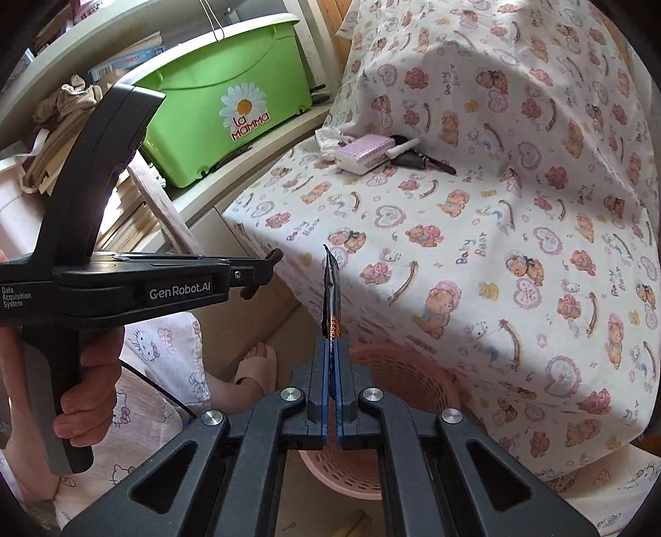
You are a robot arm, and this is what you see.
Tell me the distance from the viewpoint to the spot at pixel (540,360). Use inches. 4.7 inches
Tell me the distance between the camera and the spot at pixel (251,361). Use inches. 24.0 inches
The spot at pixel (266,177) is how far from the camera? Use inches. 15.2 inches
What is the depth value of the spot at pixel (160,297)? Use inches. 3.2 inches
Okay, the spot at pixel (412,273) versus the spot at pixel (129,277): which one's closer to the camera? the spot at pixel (129,277)
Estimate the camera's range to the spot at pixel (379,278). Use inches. 8.0 inches
